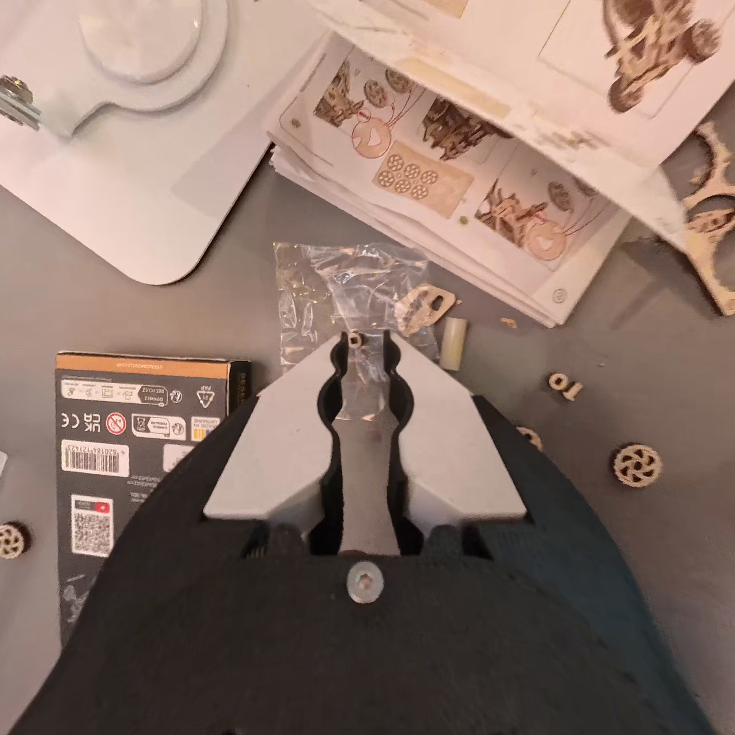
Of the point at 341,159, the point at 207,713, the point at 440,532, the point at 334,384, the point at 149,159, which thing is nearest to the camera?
the point at 207,713

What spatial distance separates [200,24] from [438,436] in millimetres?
223

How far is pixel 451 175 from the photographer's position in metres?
0.139

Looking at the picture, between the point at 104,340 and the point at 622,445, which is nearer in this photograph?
the point at 622,445

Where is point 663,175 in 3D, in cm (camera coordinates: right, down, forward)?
(12.7, -8.2, 13.2)

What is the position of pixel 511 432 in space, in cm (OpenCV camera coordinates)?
(3.8, 1.7, 8.2)

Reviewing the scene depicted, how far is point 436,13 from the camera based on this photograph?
144 mm

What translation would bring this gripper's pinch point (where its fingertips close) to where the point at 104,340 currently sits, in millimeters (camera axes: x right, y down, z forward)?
(-152, 0, 26)

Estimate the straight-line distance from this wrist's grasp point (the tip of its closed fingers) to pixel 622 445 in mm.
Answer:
141

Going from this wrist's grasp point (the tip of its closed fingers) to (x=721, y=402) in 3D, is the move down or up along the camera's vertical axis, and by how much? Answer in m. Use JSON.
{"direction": "down", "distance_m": 0.033}

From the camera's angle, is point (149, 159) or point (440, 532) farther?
point (149, 159)

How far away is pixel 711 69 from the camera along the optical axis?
0.127m

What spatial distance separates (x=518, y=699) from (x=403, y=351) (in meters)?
0.091

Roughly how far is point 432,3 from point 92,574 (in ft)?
1.071

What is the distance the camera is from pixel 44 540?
0.190 meters

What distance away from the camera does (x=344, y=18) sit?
0.112 metres

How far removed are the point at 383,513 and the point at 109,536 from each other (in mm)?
142

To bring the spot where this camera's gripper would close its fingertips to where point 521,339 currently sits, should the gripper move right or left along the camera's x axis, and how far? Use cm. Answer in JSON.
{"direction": "right", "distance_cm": 7.9}

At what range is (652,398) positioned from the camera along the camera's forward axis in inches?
6.08

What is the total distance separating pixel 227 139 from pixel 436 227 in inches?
4.72

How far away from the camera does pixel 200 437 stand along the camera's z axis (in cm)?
15.0

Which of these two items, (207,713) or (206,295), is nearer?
(207,713)

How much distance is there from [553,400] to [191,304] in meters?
0.201

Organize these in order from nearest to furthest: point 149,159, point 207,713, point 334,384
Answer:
1. point 207,713
2. point 334,384
3. point 149,159

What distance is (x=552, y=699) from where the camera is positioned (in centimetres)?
3.8

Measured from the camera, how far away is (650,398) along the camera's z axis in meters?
0.155

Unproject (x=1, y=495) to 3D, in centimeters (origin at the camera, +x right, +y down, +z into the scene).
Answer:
(-22.5, 7.9, 19.0)
